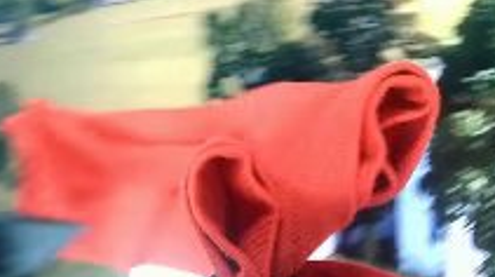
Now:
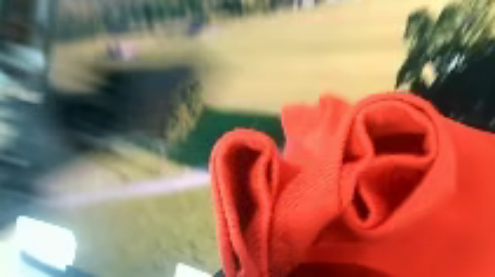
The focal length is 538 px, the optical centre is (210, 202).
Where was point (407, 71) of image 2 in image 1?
[216, 76]
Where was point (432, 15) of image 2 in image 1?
[232, 16]
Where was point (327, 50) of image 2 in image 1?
[149, 56]
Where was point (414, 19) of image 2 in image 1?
[217, 21]
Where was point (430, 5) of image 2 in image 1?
[229, 6]
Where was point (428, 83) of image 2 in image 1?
[234, 87]
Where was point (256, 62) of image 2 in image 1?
[91, 70]
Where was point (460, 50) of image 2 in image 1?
[258, 52]
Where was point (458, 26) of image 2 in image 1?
[254, 28]
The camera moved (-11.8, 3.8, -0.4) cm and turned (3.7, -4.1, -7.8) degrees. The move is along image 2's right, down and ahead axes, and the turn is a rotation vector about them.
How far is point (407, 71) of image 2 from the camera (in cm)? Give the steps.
In image 1: (216, 76)
Lens distortion: small
Corrected for the turn = (216, 76) rotated by (-3.7, 4.1, 7.8) degrees = (269, 116)
Parallax in x = 269 - 407 = -138 px
Pixels from centre = 269 - 210 = 59 px
Depth = (focal length * move right - pixels from centre * move ahead) / parallax = (538 * (-11.8) - 59 * (-0.4)) / (-138) = (-6348.4 - (-23.6)) / (-138) = -6324.8 / (-138) = 45.8 cm
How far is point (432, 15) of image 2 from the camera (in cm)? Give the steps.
In image 1: (232, 16)
Lens distortion: small
Corrected for the turn = (232, 16) rotated by (-3.7, 4.1, 7.8) degrees = (292, 60)
Parallax in x = 292 - 432 = -140 px
Pixels from centre = 292 - 210 = 82 px
Depth = (focal length * move right - pixels from centre * move ahead) / parallax = (538 * (-11.8) - 82 * (-0.4)) / (-140) = (-6348.4 - (-32.8)) / (-140) = -6315.6 / (-140) = 45.1 cm
